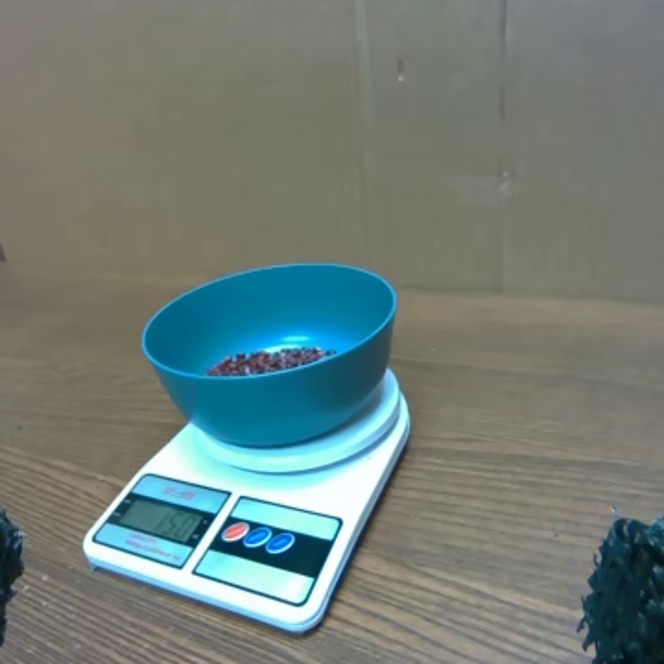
estimated depth of the white scale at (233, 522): 13 inches.
the white scale side-to-side offset from the fingertips: 2 inches to the left.
fingertips to the blue bowl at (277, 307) along approach axis: 14 inches.
the blue bowl lateral position vs fingertips: 1 inch to the left.
